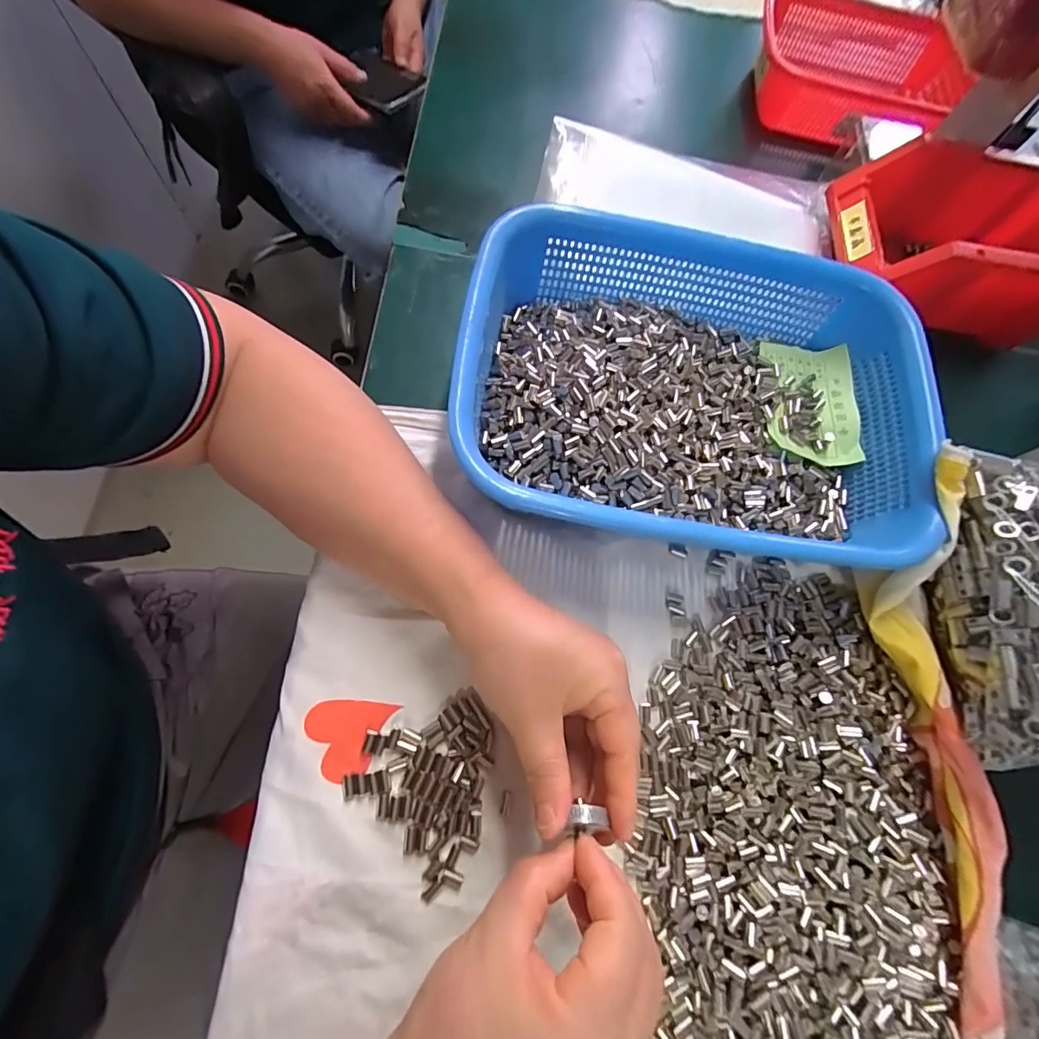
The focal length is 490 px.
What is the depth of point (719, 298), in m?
0.274
